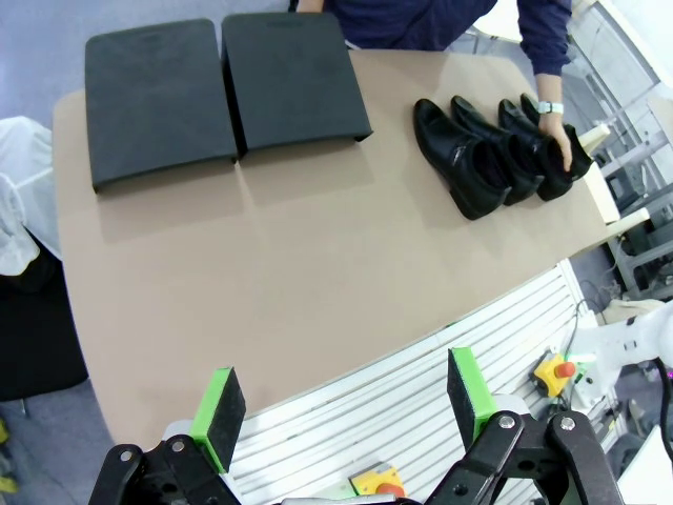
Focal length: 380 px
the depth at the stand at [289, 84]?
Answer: Roughly 0.554 meters.
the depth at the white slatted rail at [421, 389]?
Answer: Roughly 0.708 meters.
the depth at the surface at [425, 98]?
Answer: Roughly 0.767 meters.
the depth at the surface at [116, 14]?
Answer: Roughly 1.563 meters.
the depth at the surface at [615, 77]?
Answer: Roughly 2.337 meters.
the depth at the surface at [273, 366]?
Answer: Roughly 0.504 meters.
